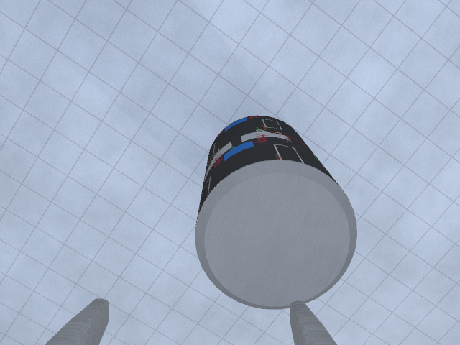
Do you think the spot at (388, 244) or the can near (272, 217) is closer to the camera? the can near (272, 217)
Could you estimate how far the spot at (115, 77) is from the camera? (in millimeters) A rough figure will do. 277 millimeters
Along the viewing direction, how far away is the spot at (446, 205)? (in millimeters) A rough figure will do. 302 millimeters
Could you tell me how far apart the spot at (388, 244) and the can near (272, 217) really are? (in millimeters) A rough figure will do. 170 millimeters
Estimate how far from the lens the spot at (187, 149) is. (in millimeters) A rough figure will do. 290 millimeters
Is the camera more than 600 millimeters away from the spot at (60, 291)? no
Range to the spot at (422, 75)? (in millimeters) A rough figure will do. 277 millimeters
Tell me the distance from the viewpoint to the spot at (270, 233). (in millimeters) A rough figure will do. 174 millimeters
